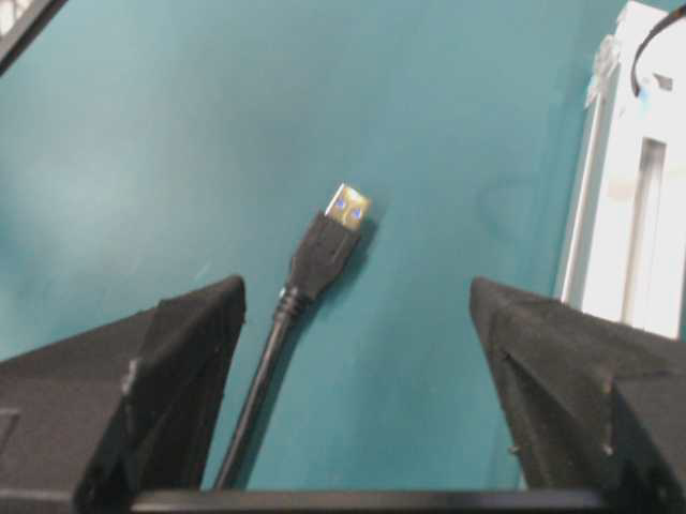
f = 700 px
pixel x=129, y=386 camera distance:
7.9 centimetres
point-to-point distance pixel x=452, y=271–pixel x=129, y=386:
16.4 centimetres
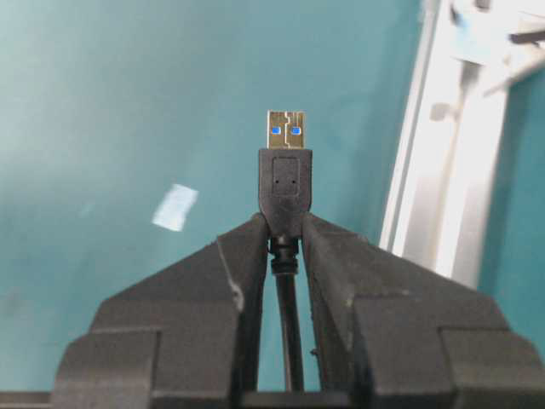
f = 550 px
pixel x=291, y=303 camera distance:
16.4 centimetres
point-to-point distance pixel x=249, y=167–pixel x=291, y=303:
7.1 centimetres
